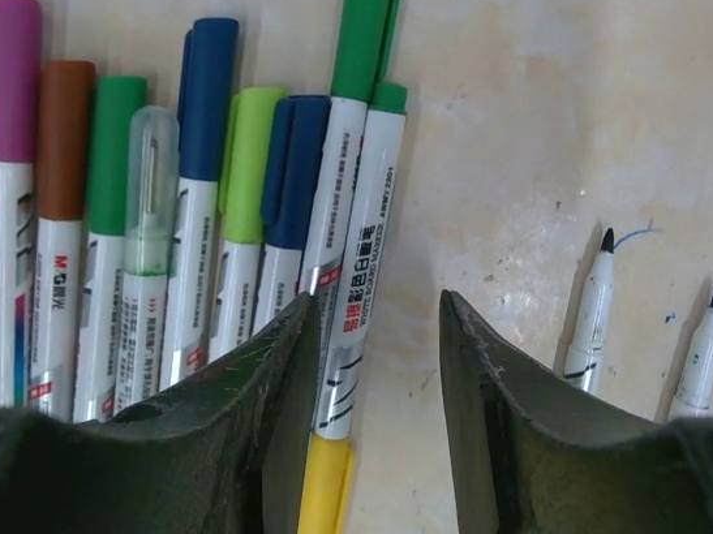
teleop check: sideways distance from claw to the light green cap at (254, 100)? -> 3.2 cm left
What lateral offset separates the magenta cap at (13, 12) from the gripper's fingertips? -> 9.1 cm left
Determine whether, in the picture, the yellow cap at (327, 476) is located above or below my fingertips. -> below
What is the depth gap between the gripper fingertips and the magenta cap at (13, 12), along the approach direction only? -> about 5.0 cm
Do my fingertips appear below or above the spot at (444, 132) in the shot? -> below
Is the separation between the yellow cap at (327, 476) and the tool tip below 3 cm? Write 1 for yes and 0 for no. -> 0
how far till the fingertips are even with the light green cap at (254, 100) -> about 3.7 cm
